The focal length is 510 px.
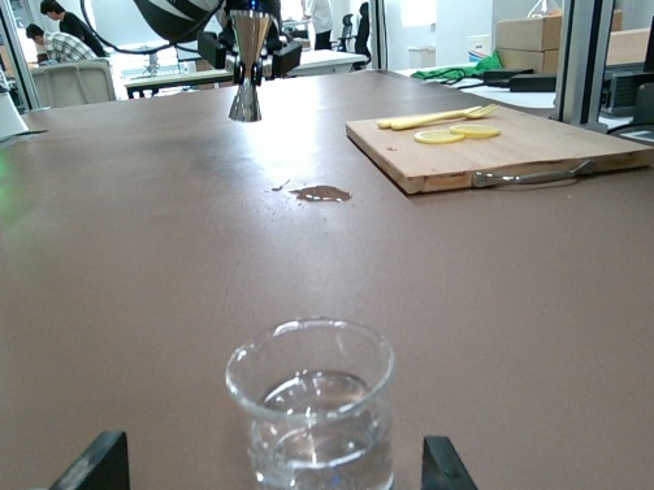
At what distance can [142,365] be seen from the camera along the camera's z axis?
0.25 m

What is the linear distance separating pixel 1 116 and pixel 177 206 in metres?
0.76

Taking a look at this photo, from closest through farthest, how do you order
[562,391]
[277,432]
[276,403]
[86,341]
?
[277,432]
[276,403]
[562,391]
[86,341]

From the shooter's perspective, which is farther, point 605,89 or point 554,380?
point 605,89

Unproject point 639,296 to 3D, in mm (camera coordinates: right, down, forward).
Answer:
(167, 28, 271)

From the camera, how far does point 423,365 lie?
232 mm

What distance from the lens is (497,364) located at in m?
0.23

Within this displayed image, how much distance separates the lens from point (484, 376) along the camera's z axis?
0.22 metres

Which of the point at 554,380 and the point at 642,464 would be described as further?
the point at 554,380

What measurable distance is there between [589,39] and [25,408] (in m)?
0.67

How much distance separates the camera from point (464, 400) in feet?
0.68

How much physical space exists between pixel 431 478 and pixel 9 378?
22.1 centimetres

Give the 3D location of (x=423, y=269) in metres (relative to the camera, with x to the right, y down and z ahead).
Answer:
(0.062, 0.016, 0.325)

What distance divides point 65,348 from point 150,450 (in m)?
0.11

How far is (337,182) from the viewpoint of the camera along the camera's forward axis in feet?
1.73

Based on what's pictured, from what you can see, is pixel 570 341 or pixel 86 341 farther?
pixel 86 341

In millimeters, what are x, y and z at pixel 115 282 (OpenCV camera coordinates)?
(-148, 26, 346)

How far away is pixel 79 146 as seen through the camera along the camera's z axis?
90.5cm

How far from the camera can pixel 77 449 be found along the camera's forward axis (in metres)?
0.20

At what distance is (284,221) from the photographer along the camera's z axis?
16.92 inches

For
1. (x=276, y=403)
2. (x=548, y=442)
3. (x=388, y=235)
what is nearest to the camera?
(x=276, y=403)

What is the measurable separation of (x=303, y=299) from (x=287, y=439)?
0.17 metres

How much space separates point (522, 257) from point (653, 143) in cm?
34.1
